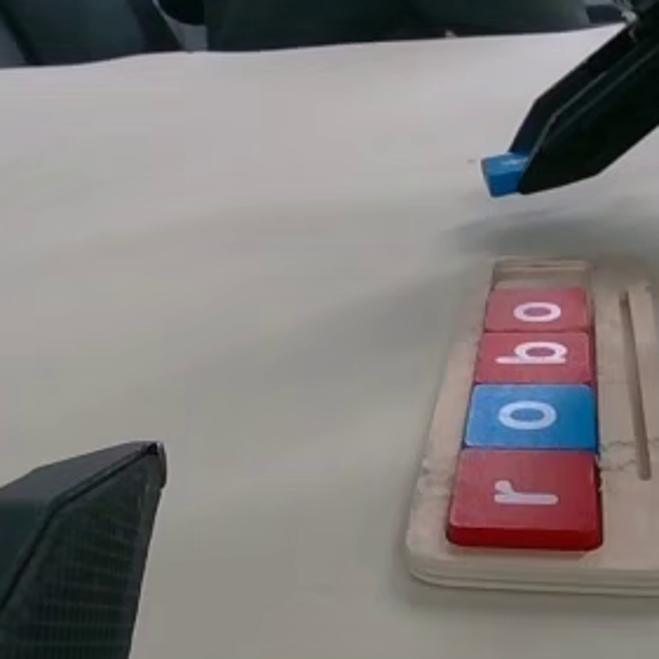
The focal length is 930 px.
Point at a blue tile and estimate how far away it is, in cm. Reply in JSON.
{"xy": [507, 416], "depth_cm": 22.9}
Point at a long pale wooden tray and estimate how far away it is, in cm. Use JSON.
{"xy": [641, 559], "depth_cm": 18.7}
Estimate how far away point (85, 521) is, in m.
0.079
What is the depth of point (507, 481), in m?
0.206
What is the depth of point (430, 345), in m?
0.289
